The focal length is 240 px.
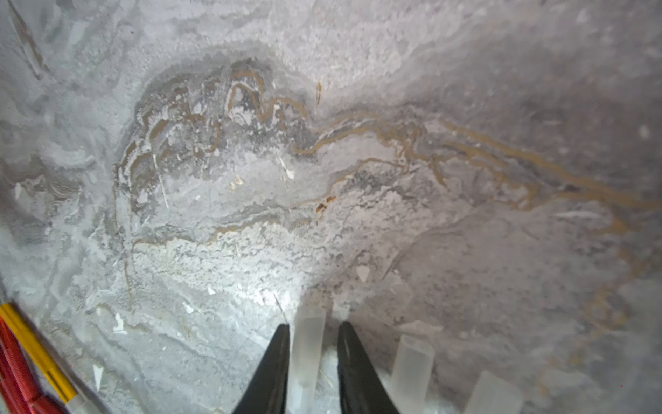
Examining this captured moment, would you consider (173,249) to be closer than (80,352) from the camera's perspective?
Yes

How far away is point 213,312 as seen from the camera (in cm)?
11.8

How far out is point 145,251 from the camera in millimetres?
125

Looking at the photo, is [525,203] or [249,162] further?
[249,162]

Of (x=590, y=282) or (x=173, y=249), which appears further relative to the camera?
(x=173, y=249)

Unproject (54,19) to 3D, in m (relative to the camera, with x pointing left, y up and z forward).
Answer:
(0.159, 0.101, 0.122)

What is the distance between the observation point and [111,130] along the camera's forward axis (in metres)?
0.121

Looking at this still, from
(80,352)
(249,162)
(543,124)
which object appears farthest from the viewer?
(80,352)

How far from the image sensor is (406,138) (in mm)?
85

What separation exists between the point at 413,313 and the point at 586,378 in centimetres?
5.2

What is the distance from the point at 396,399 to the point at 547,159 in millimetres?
78

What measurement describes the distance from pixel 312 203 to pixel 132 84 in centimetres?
11.2

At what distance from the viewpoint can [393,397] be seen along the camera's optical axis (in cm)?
6.3

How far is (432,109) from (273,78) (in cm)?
6.2

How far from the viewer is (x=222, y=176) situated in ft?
0.349

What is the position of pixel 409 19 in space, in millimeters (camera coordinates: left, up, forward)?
(-26, 59, 80)

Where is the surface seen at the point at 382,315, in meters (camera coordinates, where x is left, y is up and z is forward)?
(-0.020, -0.040, 0.095)

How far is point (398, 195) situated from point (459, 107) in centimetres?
3.3

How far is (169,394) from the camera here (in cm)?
13.4

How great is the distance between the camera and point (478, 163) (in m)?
0.080

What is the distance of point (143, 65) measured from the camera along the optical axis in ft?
0.362

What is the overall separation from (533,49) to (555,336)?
0.084 metres

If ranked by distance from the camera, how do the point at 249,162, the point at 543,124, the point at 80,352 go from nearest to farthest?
the point at 543,124, the point at 249,162, the point at 80,352
